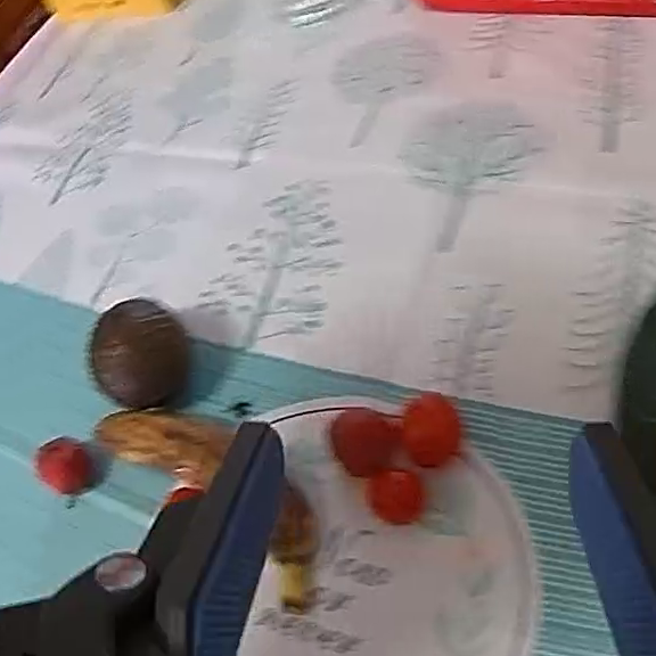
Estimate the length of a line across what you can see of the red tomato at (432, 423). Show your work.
Physical size ≈ 3.6 cm
Edge pixels: (432, 392), (432, 467)
Size in pixels = 467 − 392 = 75 px
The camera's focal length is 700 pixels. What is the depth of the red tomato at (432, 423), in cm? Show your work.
Depth = focal length × physical size ÷ size in pixels = 700 × 3.6 ÷ 75 = 33.6 cm
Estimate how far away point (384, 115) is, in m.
0.49
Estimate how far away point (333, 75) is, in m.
0.52
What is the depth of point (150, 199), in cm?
48.0
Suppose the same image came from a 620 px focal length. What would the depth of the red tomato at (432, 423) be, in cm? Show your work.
Depth = focal length × physical size ÷ size in pixels = 620 × 3.6 ÷ 75 = 29.8 cm
